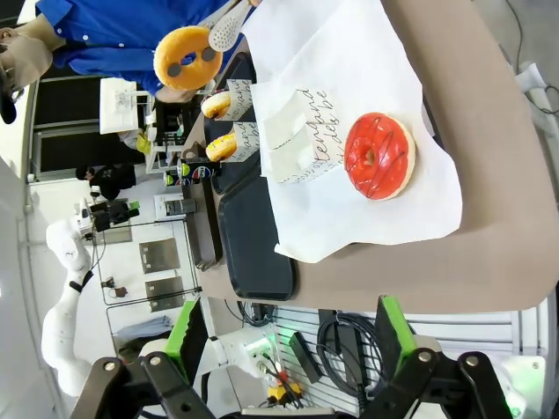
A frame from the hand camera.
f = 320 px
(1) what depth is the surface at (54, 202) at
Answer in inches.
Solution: 143.4
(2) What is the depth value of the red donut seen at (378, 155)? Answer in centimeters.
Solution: 31.8
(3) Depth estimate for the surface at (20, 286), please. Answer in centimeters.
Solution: 292.2
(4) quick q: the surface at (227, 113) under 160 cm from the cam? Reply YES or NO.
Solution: YES
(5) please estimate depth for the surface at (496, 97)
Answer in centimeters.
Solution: 23.0
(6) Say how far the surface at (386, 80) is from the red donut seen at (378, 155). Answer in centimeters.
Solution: 9.1
